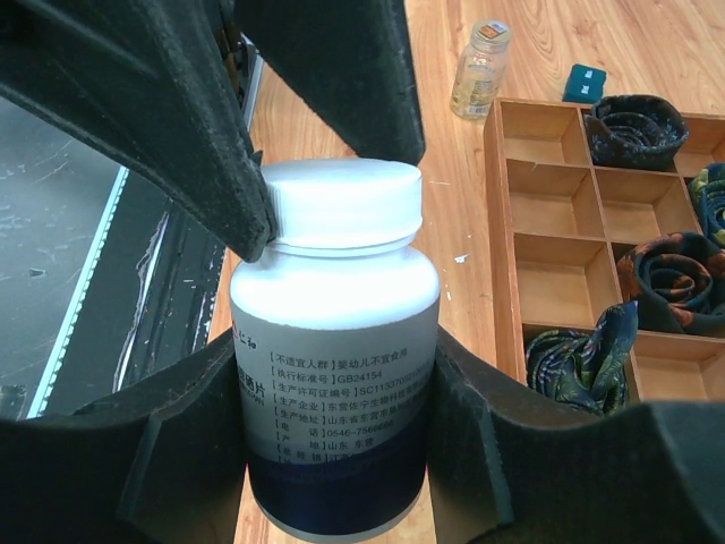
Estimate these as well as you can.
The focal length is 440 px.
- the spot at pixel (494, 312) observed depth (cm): 39.2
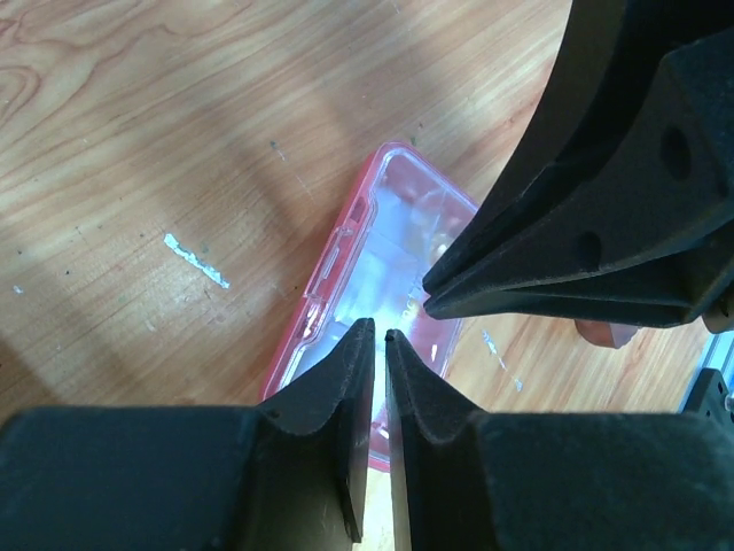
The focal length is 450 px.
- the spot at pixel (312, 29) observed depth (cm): 17.4
